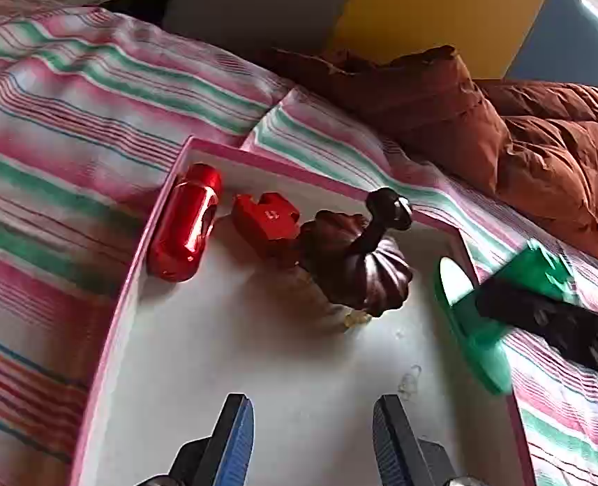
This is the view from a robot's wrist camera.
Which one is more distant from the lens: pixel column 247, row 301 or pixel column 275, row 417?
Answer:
pixel column 247, row 301
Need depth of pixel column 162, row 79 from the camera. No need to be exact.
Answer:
34 cm
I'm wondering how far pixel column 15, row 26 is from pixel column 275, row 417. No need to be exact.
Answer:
43 cm
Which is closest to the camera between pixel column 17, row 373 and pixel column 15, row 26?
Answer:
pixel column 17, row 373
